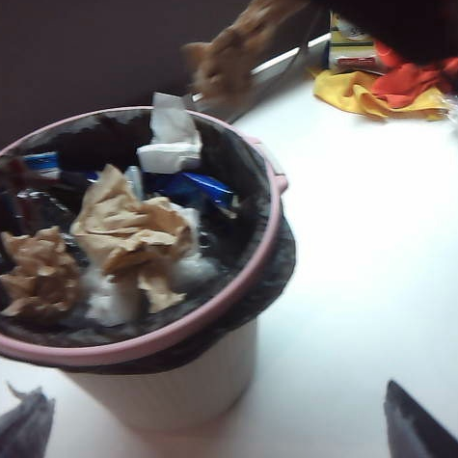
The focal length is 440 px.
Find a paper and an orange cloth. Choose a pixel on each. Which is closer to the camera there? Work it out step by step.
Paper: pixel (41, 286), depth ≈ 28.0 cm
Orange cloth: pixel (404, 84), depth ≈ 80.9 cm
Comparison: 28.0 < 80.9
Closer to the camera: paper
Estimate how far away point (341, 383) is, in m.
0.497
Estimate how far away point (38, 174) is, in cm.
33.3
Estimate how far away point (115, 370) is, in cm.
27.0
